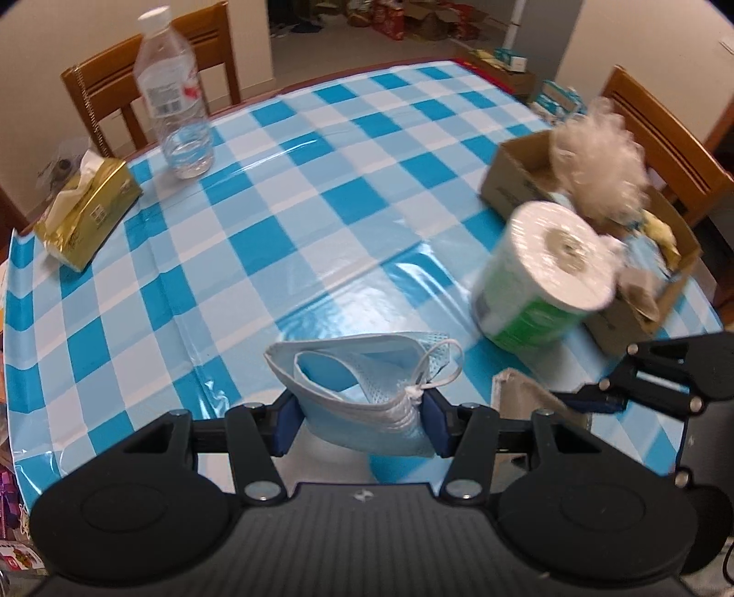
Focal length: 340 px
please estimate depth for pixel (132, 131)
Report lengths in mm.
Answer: 572 mm
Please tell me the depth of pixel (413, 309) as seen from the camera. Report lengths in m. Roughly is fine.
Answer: 0.31 m
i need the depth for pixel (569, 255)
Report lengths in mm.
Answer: 225 mm
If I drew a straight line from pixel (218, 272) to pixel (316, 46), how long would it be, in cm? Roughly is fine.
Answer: 279 cm
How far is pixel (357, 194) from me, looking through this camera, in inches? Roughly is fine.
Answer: 14 in
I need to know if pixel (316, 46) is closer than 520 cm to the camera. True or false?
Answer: true
